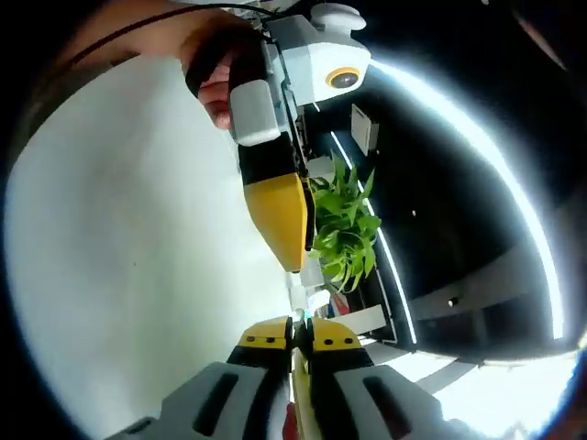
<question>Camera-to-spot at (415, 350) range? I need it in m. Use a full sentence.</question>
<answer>The camera's distance to the spot at (415, 350) comes out to 3.32 m.</answer>
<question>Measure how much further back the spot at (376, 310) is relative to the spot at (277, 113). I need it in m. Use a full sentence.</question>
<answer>Seen from the camera, the spot at (376, 310) lies further off than the spot at (277, 113) by about 4.93 m.</answer>
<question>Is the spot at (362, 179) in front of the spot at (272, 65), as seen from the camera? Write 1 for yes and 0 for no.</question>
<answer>0</answer>
